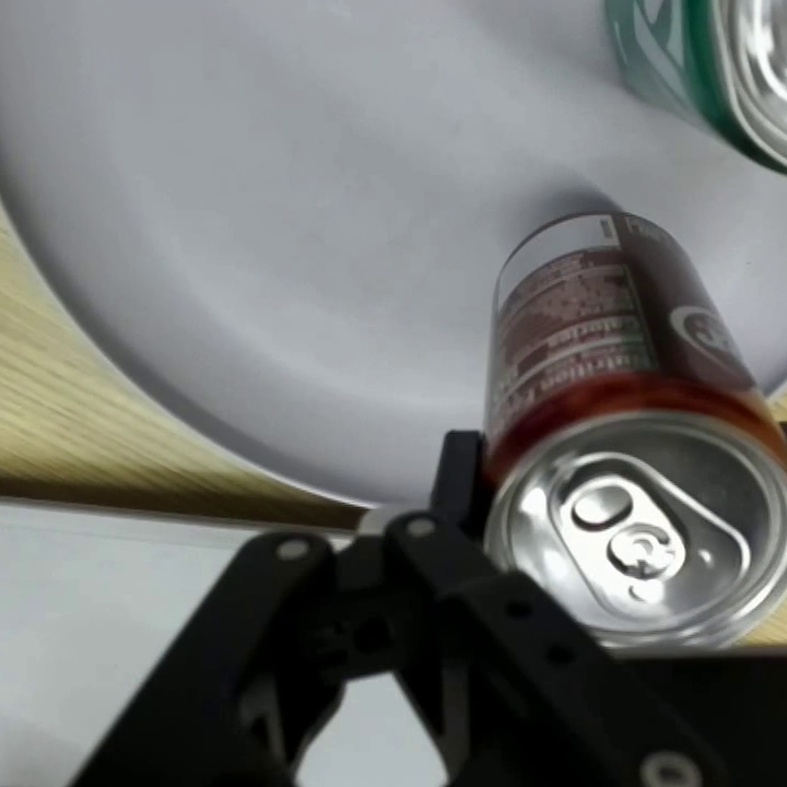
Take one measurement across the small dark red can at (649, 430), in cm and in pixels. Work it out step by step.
Real size ≈ 5.1 cm
Opposite edges: (485, 430), (780, 430)
Size in the image = 780 - 485 = 295 px
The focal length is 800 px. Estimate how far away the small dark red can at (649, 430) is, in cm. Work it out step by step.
Depth = focal length * real size / size in the image = 800 * 5.1 / 295 = 13.8 cm
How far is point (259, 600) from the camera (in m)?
0.105
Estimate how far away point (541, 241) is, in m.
0.195
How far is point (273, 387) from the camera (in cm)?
26.8
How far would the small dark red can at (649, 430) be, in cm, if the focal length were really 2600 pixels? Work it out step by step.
Depth = focal length * real size / size in the image = 2600 * 5.1 / 295 = 44.9 cm
